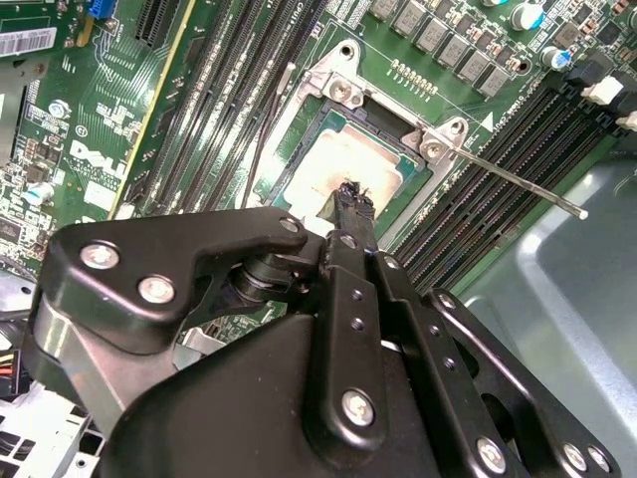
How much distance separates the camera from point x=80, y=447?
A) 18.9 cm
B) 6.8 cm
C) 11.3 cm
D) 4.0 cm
A)
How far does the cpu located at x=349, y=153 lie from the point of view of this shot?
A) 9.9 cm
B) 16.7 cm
B)
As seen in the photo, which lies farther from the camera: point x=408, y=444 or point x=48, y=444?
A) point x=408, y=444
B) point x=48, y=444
B)
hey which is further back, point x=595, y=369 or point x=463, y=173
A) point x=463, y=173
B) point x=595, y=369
A)
